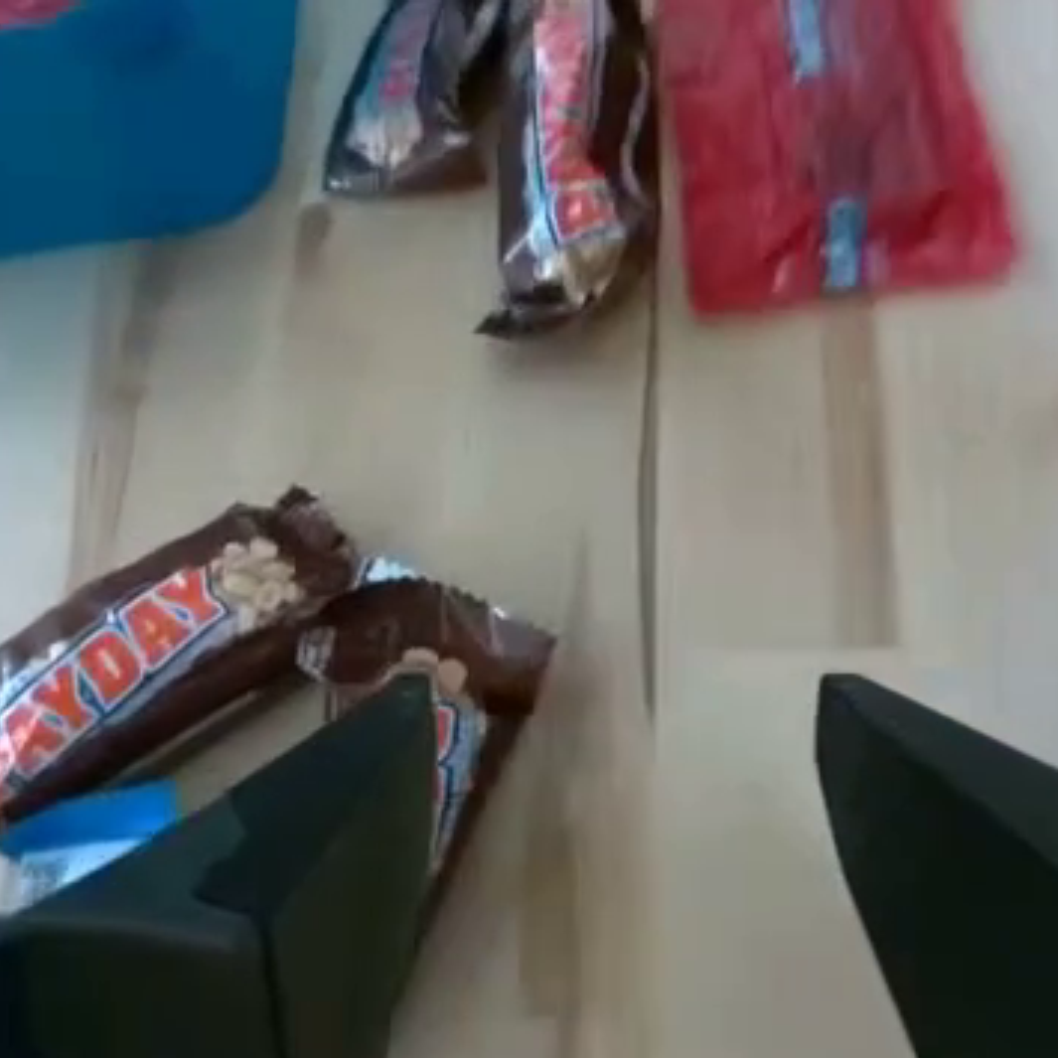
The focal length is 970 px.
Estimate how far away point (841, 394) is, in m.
0.187
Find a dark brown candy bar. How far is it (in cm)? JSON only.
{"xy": [147, 657], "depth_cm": 17.4}
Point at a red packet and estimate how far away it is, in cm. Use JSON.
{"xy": [841, 183], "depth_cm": 19.4}
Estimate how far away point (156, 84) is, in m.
0.199
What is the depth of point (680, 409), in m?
0.194
